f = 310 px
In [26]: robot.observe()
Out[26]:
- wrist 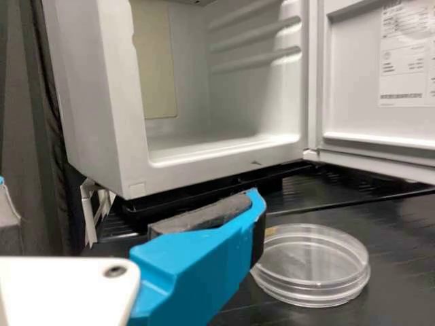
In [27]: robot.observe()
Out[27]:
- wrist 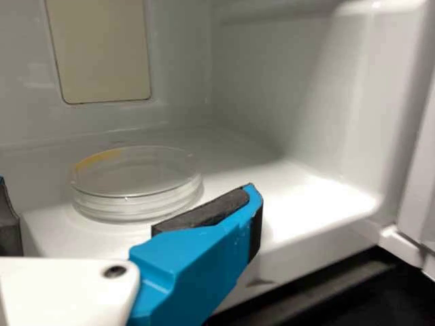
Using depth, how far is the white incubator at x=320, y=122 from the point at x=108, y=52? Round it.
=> approximately 0.25 metres
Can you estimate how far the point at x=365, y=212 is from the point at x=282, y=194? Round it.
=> approximately 0.06 metres
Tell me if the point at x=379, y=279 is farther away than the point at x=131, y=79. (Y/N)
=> N
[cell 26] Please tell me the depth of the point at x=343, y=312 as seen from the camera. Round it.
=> approximately 0.20 metres
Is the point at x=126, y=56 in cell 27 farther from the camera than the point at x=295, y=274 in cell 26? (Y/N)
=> Y
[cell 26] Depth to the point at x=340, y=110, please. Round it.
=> approximately 0.43 metres
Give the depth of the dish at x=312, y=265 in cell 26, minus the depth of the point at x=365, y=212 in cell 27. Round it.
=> 0.04 metres
